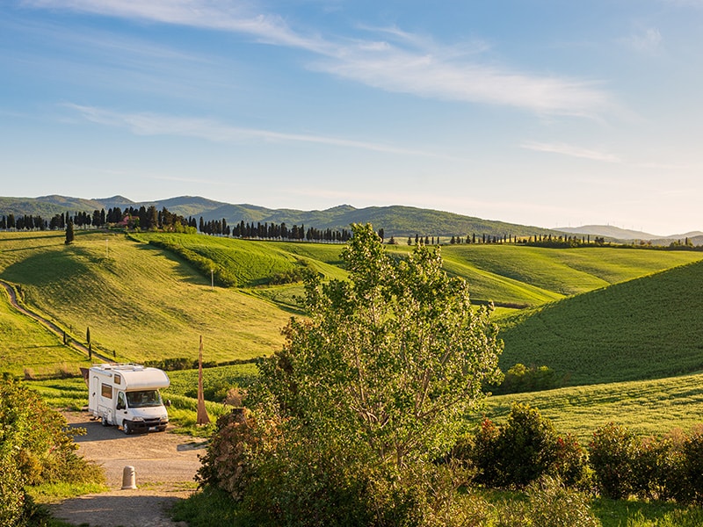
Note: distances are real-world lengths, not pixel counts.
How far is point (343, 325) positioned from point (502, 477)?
9021 mm

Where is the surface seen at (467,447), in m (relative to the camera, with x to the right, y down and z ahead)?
(3.92, 6.20, 19.83)

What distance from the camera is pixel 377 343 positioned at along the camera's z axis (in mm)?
13953

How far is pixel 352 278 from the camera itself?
49.0ft

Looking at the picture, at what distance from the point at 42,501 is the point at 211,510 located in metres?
5.15

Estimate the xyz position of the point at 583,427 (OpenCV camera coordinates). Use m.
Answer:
(10.42, 7.38, 26.48)

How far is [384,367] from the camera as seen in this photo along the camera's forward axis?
13633 mm

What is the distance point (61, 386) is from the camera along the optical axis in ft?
162

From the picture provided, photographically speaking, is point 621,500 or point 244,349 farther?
point 244,349

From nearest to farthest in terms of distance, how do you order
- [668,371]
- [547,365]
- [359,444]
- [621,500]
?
[359,444] → [621,500] → [668,371] → [547,365]

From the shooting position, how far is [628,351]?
51.6 meters

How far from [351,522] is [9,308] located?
259 ft

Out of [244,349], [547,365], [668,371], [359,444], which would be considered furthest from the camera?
[244,349]

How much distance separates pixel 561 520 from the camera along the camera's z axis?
11211 millimetres

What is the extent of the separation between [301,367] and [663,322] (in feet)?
175

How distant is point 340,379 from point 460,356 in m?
3.05

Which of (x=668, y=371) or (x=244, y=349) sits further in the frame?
(x=244, y=349)

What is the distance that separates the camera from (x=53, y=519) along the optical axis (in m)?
15.1

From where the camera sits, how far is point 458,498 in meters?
13.8

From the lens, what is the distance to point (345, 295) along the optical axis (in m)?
14.5

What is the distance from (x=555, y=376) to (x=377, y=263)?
38011 mm

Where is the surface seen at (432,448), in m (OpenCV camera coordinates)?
(1.95, 4.44, 14.12)
